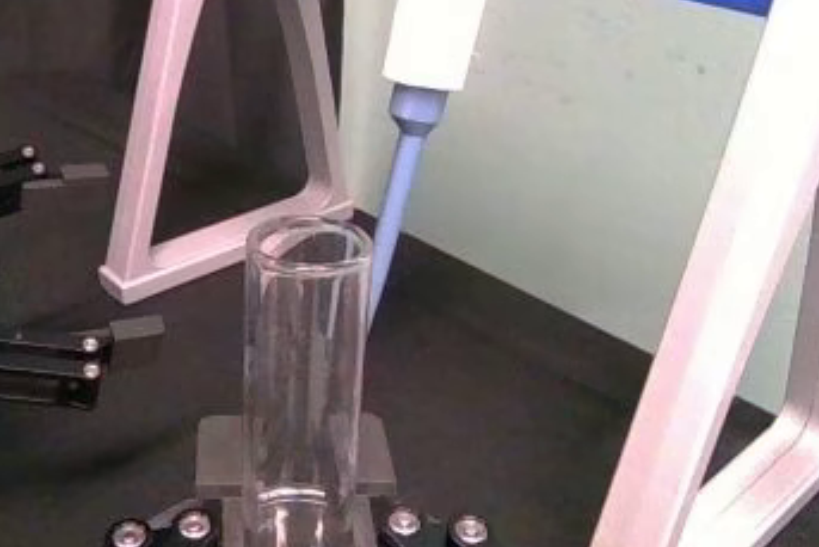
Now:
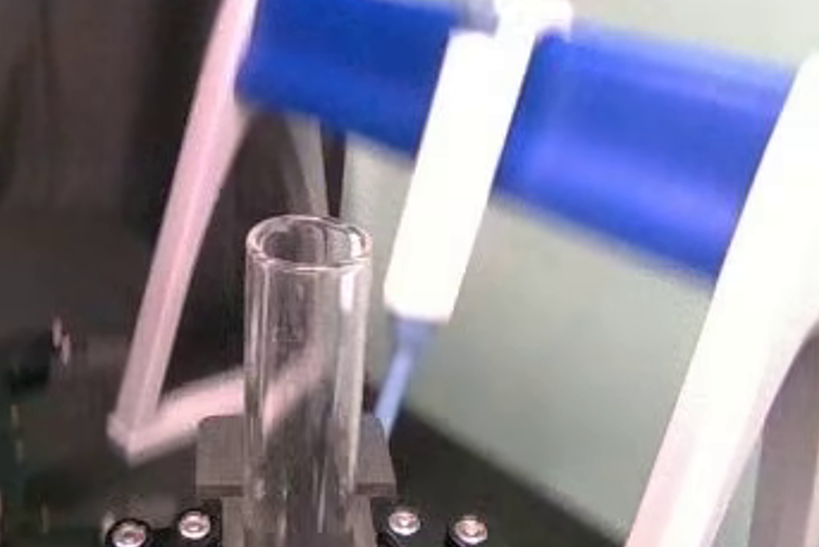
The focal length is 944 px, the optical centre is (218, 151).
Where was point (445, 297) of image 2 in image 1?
[450, 70]
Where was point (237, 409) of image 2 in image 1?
[236, 252]
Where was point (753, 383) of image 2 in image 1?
[814, 119]
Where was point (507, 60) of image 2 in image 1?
out of view
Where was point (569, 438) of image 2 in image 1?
[586, 285]
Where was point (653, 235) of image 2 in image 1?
out of view
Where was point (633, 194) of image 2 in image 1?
out of view
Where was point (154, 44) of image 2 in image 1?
out of view
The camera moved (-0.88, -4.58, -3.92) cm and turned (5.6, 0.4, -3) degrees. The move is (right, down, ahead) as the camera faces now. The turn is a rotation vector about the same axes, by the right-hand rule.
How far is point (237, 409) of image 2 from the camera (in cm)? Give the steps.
In image 1: (236, 252)
Lens distortion: small
With the camera's turn undone = (236, 252) rotated by (-5.6, -0.4, 3) degrees = (222, 347)
Shift in y = 347 - 409 = -62 px
Pixels from centre = 347 - 151 = 196 px
Depth = (focal length · move down - pixels from centre · move ahead) / shift = (944 · (-4.58) - 196 · (-3.92)) / (-62) = (-4323.52 - (-768.32)) / (-62) = -3555.2 / (-62) = 57.3 cm
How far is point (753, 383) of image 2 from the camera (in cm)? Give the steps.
In image 1: (814, 119)
Lens distortion: small
With the camera's turn undone = (814, 119) rotated by (-5.6, -0.4, 3) degrees = (805, 242)
Shift in y = 242 - 383 = -141 px
Pixels from centre = 242 - 151 = 91 px
Depth = (focal length · move down - pixels from centre · move ahead) / shift = (944 · (-4.58) - 91 · (-3.92)) / (-141) = (-4323.52 - (-356.72)) / (-141) = -3966.8 / (-141) = 28.1 cm
